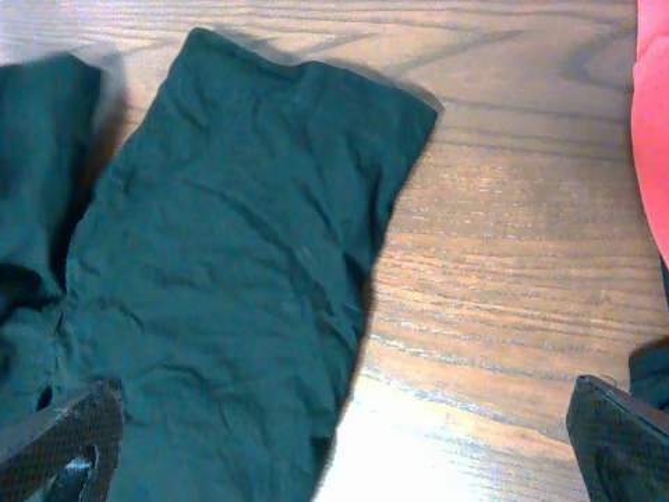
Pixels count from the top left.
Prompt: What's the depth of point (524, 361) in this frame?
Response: 0.278 m

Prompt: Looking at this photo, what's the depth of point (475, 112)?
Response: 0.318 m

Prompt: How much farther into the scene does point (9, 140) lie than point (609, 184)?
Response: 0.146 m

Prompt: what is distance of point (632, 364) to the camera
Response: 0.257 m

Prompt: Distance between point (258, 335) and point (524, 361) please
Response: 0.185 m

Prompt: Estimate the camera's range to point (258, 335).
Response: 0.340 m

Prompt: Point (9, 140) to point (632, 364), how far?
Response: 0.536 m

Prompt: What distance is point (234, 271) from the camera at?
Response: 0.357 m

